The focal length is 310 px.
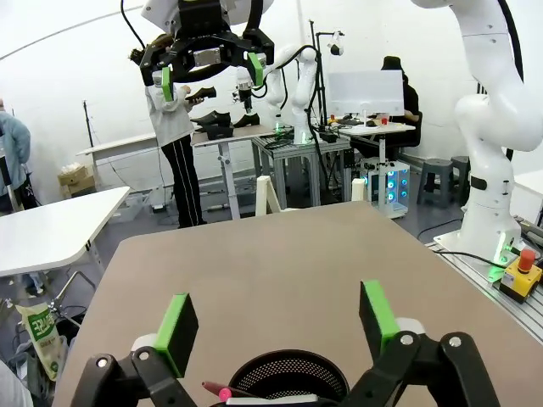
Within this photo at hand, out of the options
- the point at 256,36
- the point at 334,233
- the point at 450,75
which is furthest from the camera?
the point at 450,75

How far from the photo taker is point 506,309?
484 mm

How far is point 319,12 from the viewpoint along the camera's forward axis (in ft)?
11.241

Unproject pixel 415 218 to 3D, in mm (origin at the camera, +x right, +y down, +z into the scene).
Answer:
(1334, 87, 2686)

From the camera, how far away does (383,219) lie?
25.19 inches

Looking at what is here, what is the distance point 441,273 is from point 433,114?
3402 mm

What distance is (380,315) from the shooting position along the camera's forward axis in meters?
0.112

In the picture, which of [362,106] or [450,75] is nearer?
[362,106]

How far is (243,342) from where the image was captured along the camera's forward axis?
1.177 ft

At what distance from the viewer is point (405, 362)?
8.3 centimetres

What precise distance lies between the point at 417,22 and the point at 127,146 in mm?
3706

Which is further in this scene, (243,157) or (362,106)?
(243,157)

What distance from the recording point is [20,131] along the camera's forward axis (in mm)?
1655

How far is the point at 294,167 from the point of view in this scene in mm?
2986

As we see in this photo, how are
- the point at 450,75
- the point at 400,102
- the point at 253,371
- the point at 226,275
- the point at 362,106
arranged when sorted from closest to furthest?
the point at 253,371 < the point at 226,275 < the point at 400,102 < the point at 362,106 < the point at 450,75

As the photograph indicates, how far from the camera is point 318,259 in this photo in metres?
0.522

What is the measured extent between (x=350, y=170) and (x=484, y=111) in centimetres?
222.3

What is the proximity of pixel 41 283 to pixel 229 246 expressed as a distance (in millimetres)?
2468

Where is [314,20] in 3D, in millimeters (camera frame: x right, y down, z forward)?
(531, -2444, 3454)

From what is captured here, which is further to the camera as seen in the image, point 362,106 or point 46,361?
point 362,106

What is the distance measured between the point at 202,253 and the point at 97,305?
223mm

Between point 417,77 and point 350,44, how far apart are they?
1.027 m

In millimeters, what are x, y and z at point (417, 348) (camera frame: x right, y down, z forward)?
(48, 47, 88)
